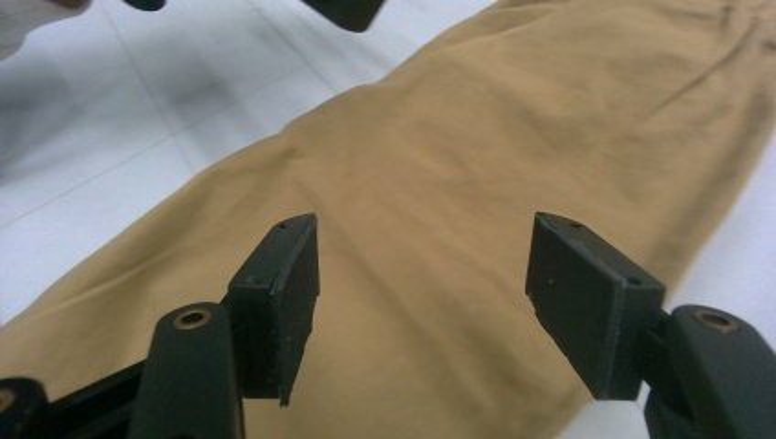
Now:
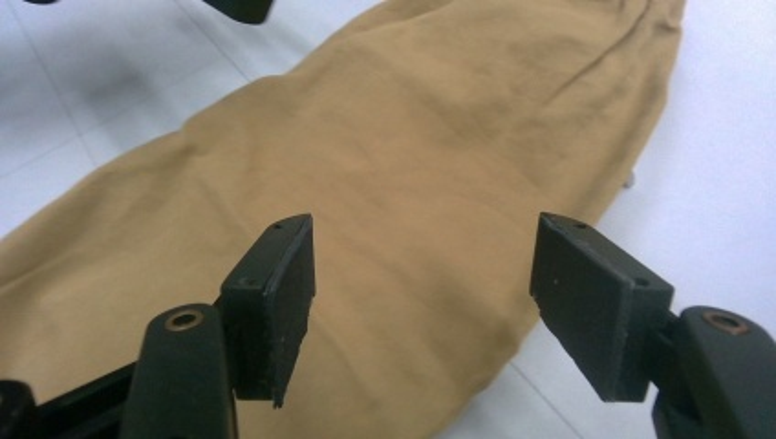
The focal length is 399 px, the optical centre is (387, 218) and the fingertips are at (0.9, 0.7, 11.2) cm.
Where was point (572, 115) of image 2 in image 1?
[672, 131]
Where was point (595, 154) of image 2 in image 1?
[697, 171]
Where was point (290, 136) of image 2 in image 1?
[382, 145]
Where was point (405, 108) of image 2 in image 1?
[500, 120]
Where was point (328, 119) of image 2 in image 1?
[423, 129]
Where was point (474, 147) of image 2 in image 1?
[569, 160]
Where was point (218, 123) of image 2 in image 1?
[317, 128]
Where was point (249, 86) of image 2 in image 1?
[346, 93]
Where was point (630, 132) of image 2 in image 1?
[736, 151]
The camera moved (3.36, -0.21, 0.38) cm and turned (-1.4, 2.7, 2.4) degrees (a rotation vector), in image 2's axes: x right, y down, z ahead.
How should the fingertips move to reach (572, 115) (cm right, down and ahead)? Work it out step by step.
Same point in image 1: (672, 131)
Lens distortion: small
Without the rotation = (672, 131) rotated by (1.4, -2.7, -2.4) degrees = (642, 112)
Disparity in x = 642 - 572 = 70 px
Pixels from centre = 642 - 387 = 255 px
Depth = (focal length * move right - pixels from centre * move ahead) / disparity = (399 * 3.36 - 255 * 0.38) / 70 = (1340.64 - 96.9) / 70 = 1243.74 / 70 = 17.8 cm
Right of the camera = (x - centre x) * depth / focal length = (572 - 387) * 17.8 / 399 = 8.3 cm
Down from the camera = (y - centre y) * depth / focal length = (115 - 218) * 17.8 / 399 = -4.6 cm
From the fingertips = (right, down, depth) - fingertips = (8.3, -4.6, 17.8) - (0.9, 0.7, 11.2) = (7.4, -5.3, 6.6) cm
Between the fingers? no
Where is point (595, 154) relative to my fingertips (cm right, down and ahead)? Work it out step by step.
Same point in image 1: (697, 171)
Lens distortion: small
Without the rotation = (697, 171) rotated by (1.4, -2.7, -2.4) degrees = (667, 151)
Disparity in x = 667 - 595 = 72 px
Pixels from centre = 667 - 387 = 280 px
Depth = (focal length * move right - pixels from centre * move ahead) / disparity = (399 * 3.36 - 280 * 0.38) / 72 = (1340.64 - 106.4) / 72 = 1234.24 / 72 = 17.1 cm
Right of the camera = (x - centre x) * depth / focal length = (595 - 387) * 17.1 / 399 = 8.9 cm
Down from the camera = (y - centre y) * depth / focal length = (154 - 218) * 17.1 / 399 = -2.7 cm
From the fingertips = (right, down, depth) - fingertips = (8.9, -2.7, 17.1) - (0.9, 0.7, 11.2) = (8.0, -3.4, 5.9) cm
Between the fingers? no
